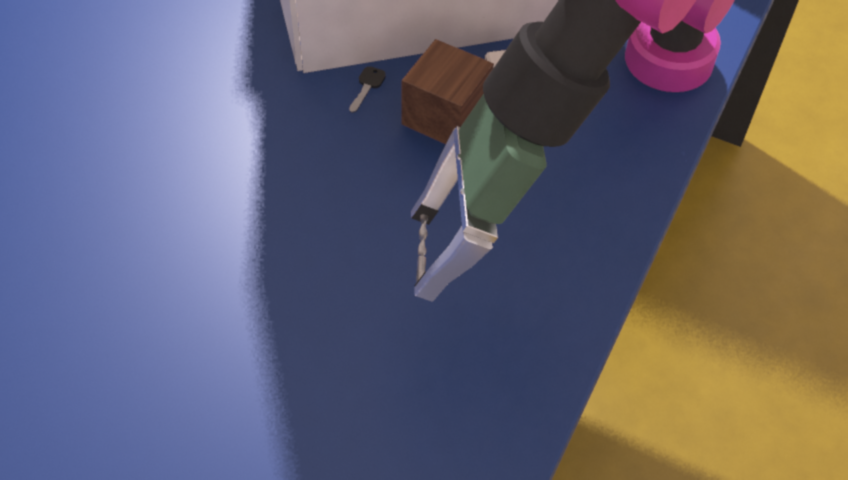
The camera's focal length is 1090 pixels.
Input: what depth is the cube @ x=442, y=90 at
[A] 864 mm [B] 303 mm [C] 511 mm
Output: A
Input: what depth is the key @ x=368, y=84 at
[A] 937 mm [B] 1506 mm
Output: A
Input: what depth is point x=416, y=99 at
[A] 286 mm [B] 501 mm [C] 879 mm
Output: C
Input: what depth is point x=502, y=183 at
[A] 639 mm [B] 1150 mm [C] 355 mm
Output: A
Input: what depth is point x=449, y=256 at
[A] 669 mm [B] 435 mm
Output: A
